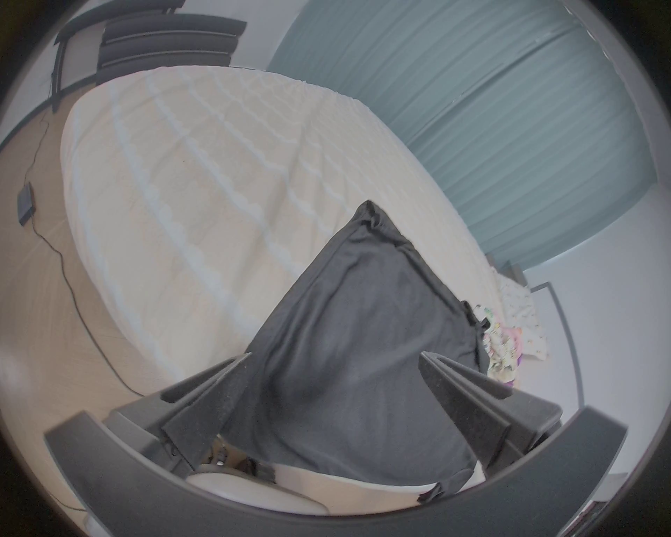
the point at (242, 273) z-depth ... 6.1 inches.
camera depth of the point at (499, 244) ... 53.5 inches.
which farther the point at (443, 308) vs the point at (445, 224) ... The point at (445, 224).
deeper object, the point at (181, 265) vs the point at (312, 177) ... The point at (312, 177).
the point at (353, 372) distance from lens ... 6.9 inches.
